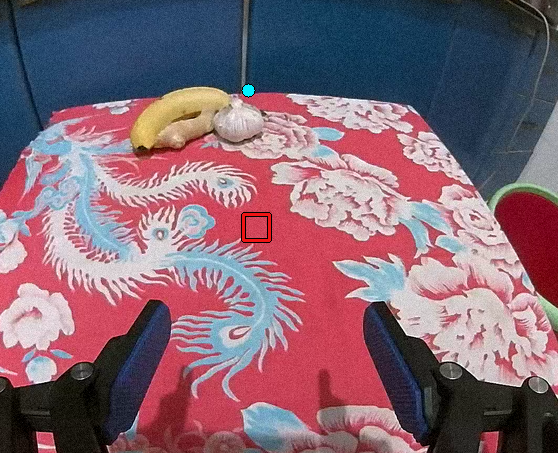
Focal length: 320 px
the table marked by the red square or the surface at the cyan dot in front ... the table marked by the red square
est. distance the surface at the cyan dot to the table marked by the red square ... 37.7 centimeters
